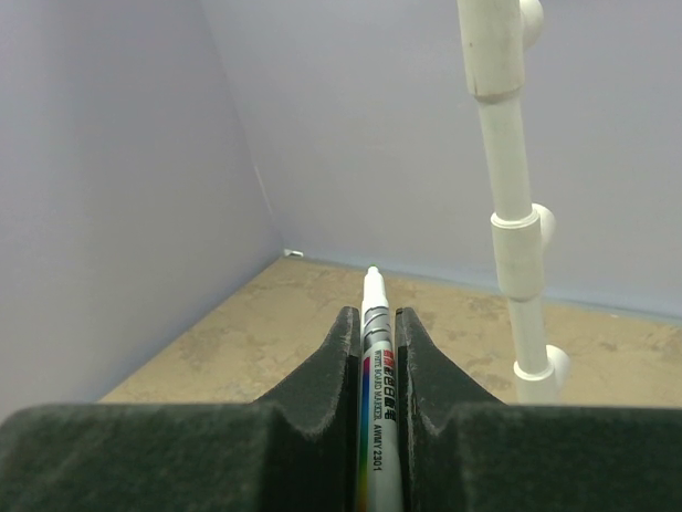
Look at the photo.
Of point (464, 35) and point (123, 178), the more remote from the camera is point (123, 178).
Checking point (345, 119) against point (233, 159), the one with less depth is point (345, 119).
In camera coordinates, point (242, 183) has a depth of one hundred three centimetres.
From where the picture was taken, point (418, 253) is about eighty-nine centimetres away.
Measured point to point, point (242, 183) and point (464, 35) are eighty centimetres apart.
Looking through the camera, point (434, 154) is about seventy-seven centimetres away.
